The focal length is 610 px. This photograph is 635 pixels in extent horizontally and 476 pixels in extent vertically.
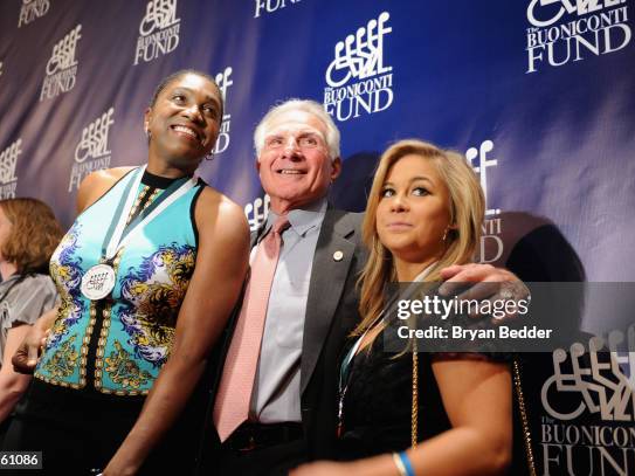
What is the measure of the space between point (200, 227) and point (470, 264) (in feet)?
2.38

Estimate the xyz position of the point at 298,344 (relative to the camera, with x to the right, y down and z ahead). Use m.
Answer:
(-0.05, 0.26, 1.51)

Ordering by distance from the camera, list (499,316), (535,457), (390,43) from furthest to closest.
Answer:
(390,43) → (535,457) → (499,316)

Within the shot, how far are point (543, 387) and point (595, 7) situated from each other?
3.38 ft

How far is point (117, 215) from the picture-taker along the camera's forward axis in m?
1.66

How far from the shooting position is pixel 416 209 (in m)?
1.35

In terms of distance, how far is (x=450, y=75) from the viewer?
1.91 m

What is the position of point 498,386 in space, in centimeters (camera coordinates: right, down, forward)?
(31, 25, 103)

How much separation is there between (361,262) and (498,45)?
2.67ft

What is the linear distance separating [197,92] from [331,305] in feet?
2.51

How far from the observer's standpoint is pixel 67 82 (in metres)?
3.24

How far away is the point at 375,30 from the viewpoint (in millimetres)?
2122

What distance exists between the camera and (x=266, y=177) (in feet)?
5.87

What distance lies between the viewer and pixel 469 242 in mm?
1277

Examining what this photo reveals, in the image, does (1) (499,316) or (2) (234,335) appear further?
(2) (234,335)

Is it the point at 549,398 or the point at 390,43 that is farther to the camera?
the point at 390,43

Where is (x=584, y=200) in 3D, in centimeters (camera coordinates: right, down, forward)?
(69, -10, 158)

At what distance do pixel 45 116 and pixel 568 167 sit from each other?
2.76 m

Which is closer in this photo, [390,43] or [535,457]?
[535,457]

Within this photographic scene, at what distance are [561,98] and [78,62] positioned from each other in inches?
99.2

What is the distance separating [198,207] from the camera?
1633mm

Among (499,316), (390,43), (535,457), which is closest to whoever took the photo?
(499,316)

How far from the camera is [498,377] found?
1.04 meters
